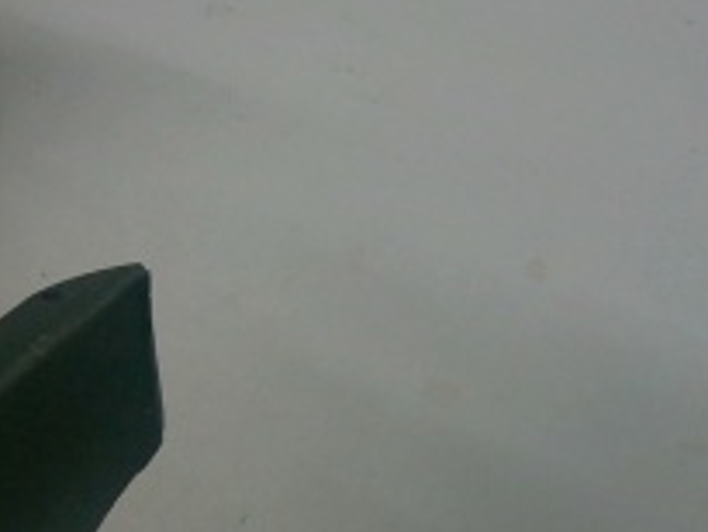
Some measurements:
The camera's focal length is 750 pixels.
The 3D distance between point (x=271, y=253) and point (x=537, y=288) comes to 7.2 centimetres.
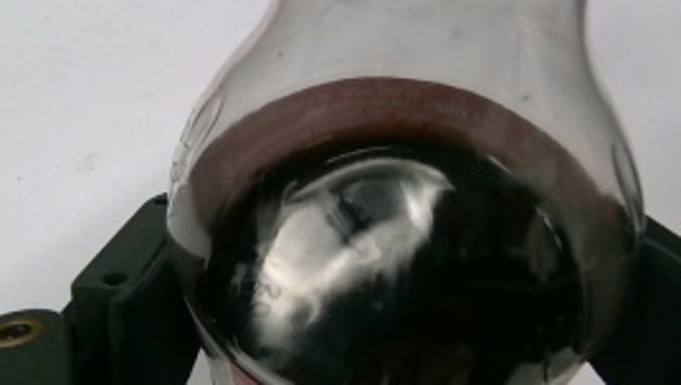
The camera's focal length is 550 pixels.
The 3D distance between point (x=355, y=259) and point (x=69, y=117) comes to 24.1 centimetres.
